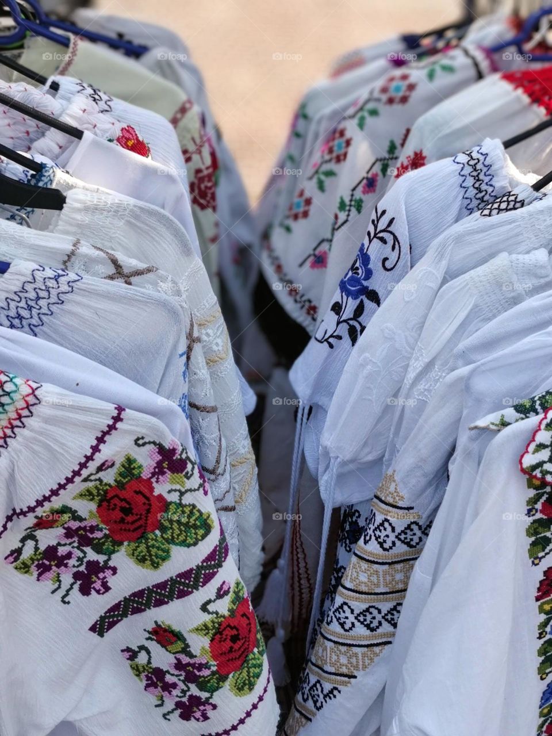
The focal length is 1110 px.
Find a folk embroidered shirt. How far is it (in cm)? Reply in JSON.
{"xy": [390, 267], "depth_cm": 102.0}
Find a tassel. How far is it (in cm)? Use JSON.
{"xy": [272, 595], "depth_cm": 128.3}
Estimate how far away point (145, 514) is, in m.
0.889
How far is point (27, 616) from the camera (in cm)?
91.5
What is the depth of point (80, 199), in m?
0.930
